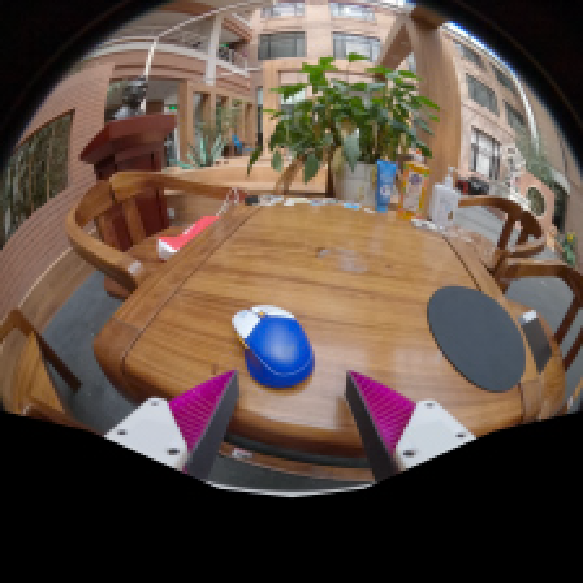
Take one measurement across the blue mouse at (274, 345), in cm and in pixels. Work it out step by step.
True size ~ 6.0 cm
Edge pixels: (246, 356), (305, 335)
Size in the image = sqrt((305 - 246)**2 + (356 - 335)**2) = 63 px
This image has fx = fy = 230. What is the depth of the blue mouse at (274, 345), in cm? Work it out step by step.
Depth = focal length * true size / size in the image = 230 * 6.0 / 63 = 21.9 cm
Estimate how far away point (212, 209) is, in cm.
198.3
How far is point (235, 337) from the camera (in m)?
0.25
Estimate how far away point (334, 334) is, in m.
0.25
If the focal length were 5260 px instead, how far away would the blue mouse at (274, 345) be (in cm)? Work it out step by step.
Depth = focal length * true size / size in the image = 5260 * 6.0 / 63 = 501.0 cm
